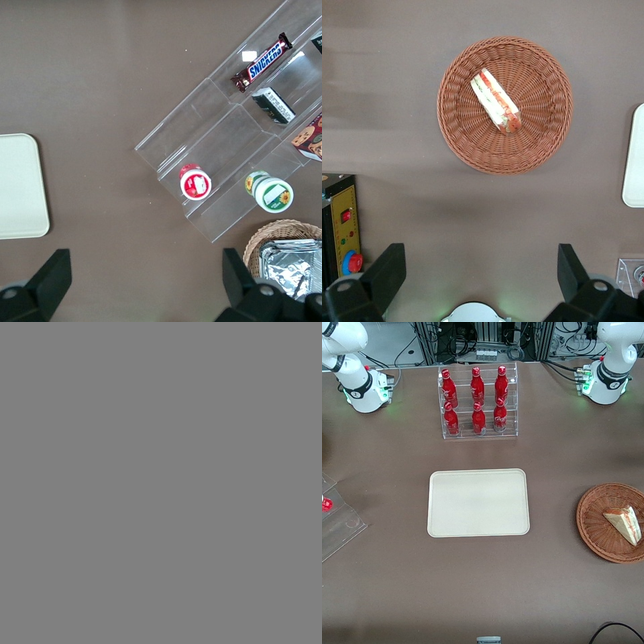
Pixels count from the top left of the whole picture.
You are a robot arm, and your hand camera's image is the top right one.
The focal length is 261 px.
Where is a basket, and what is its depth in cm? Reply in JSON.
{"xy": [454, 134], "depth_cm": 59.0}
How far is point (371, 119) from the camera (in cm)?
61.4
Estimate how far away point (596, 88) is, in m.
0.610
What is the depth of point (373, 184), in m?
0.650
